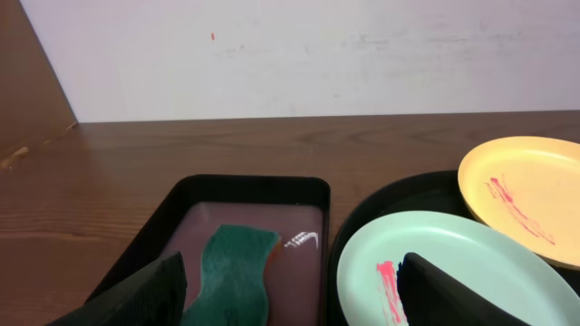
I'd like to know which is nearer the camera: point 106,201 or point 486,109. point 106,201
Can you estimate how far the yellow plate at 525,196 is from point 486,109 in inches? approx. 12.3 inches
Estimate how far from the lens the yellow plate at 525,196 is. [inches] approx. 13.0 inches
